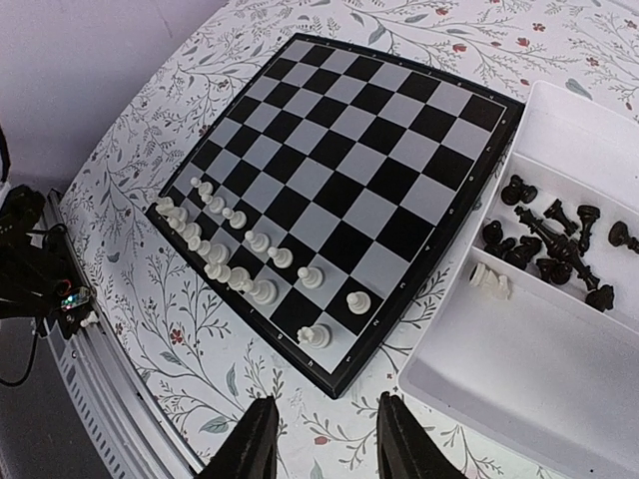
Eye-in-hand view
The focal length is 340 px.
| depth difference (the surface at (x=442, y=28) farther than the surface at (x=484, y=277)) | 10.3 cm |
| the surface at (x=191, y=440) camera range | 25.7 cm |
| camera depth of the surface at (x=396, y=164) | 26.2 cm |
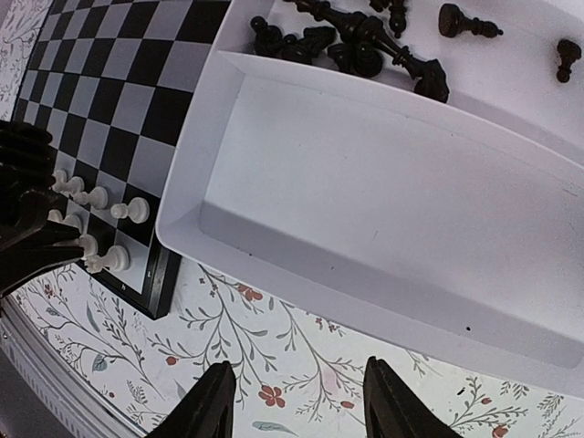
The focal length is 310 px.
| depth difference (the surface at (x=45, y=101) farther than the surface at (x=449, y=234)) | 6.5 cm |
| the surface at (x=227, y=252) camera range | 16.7 cm |
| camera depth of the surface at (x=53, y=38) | 20.8 cm |
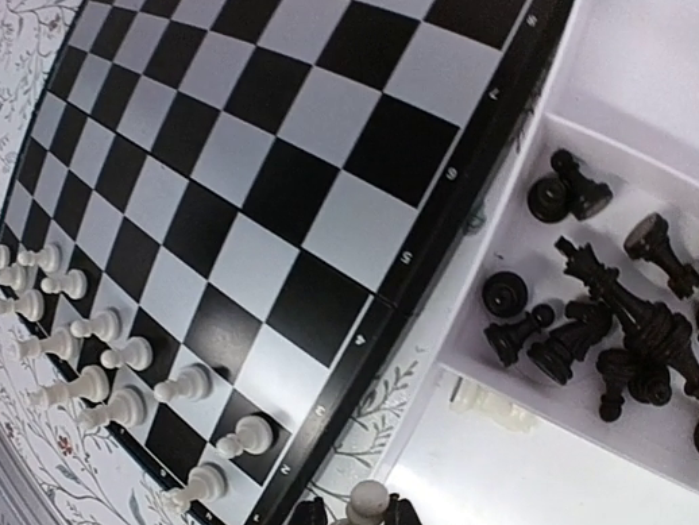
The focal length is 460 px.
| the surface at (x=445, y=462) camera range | 15.9 cm |
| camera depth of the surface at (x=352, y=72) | 16.1 cm |
